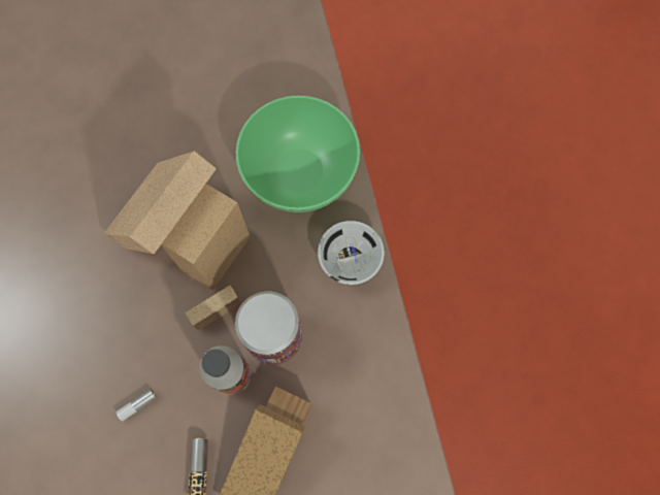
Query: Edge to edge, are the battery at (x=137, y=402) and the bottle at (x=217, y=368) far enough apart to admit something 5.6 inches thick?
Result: No.
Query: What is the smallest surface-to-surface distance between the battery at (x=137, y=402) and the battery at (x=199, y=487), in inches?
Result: 2.8 inches.
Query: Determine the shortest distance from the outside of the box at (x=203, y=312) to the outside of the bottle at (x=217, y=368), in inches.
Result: 1.9 inches.
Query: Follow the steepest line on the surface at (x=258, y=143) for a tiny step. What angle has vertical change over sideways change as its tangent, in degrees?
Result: 57 deg.
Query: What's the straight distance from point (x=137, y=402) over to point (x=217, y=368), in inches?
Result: 6.7 inches.
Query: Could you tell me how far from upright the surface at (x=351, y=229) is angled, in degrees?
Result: 30 deg.
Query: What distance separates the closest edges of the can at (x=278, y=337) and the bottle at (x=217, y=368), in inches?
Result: 0.4 inches.
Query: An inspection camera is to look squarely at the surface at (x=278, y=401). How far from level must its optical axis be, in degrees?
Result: 90 deg.
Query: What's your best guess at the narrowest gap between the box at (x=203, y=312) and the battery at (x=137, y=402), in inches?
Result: 3.7 inches.
